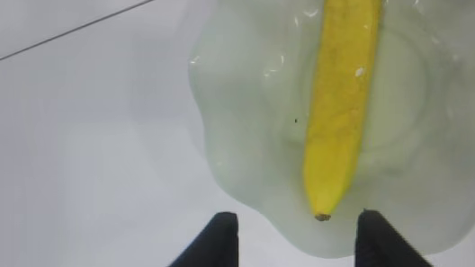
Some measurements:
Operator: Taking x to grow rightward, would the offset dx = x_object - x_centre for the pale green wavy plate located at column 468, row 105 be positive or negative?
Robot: positive
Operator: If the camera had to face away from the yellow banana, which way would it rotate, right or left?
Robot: left
